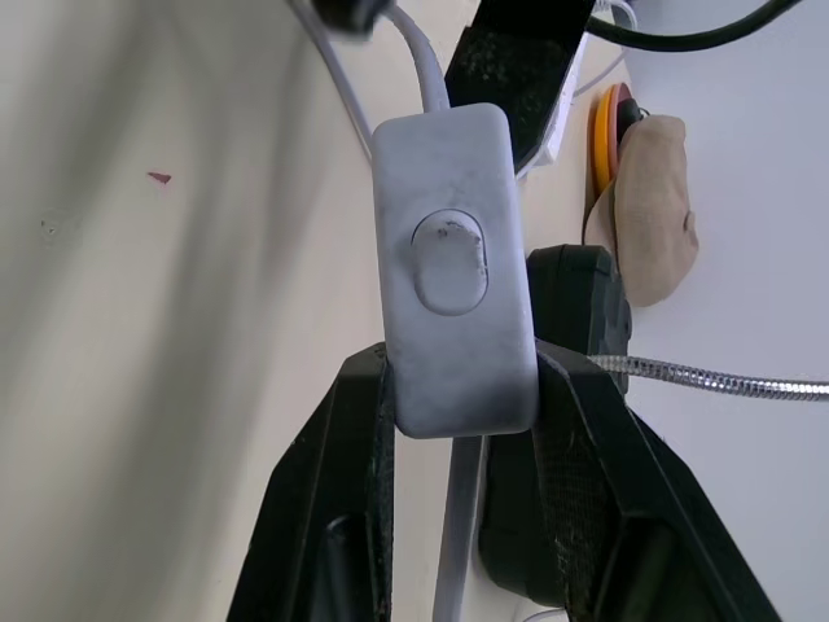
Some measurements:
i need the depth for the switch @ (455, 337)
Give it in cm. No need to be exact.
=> approx. 8 cm
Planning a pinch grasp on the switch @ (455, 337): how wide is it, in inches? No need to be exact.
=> approx. 1 in
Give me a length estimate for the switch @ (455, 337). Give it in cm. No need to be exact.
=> approx. 6 cm
